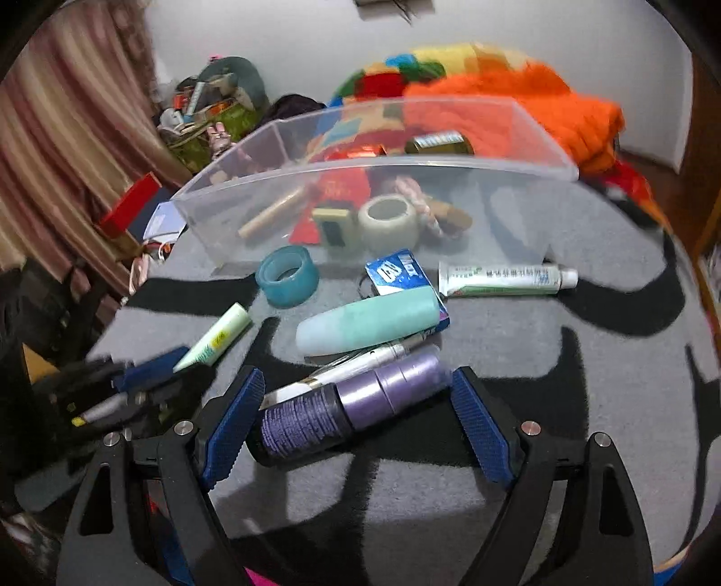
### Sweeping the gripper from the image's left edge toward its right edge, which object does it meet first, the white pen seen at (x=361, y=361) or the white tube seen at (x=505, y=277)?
The white pen

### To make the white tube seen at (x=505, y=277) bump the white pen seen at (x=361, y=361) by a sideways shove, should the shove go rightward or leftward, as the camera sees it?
Leftward

